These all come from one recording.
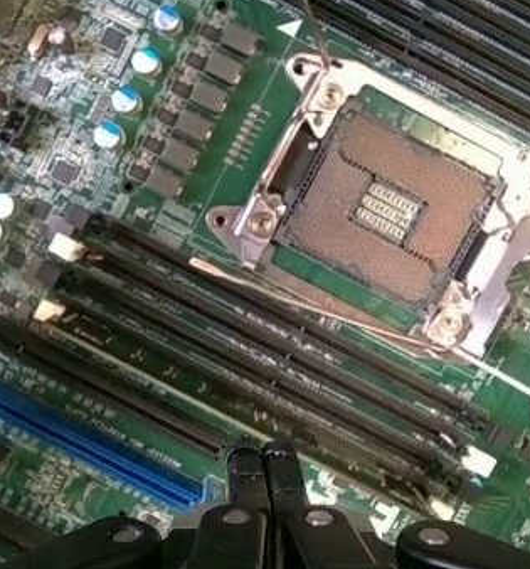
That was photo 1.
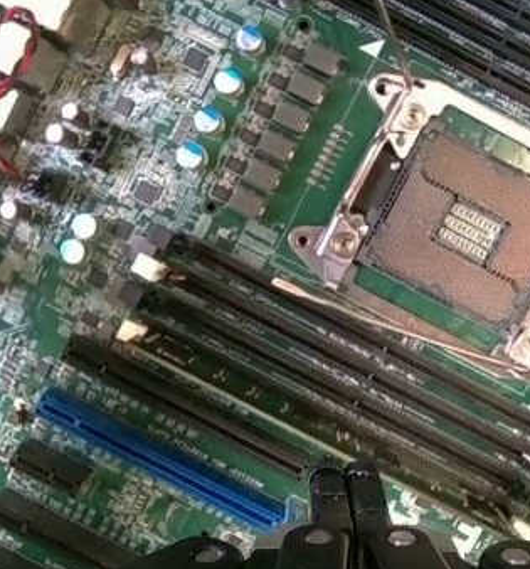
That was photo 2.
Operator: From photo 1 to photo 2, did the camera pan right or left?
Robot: Left
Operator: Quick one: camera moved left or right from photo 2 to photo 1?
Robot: Right
